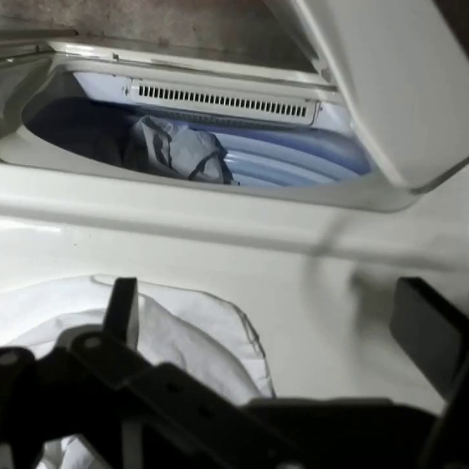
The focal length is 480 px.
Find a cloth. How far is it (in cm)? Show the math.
Pixel: (178, 152)
Opposite edges: (129, 140), (225, 162)
Size in pixels = sqrt((225 - 129)**2 + (162 - 140)**2) = 98 px
Physical size ~ 20.1 cm
Distance from the camera = focal length * physical size / size in pixels = 480 * 20.1 / 98 = 98.4 cm
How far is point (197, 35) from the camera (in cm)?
119.8
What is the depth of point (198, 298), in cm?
42.8
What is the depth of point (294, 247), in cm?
42.6
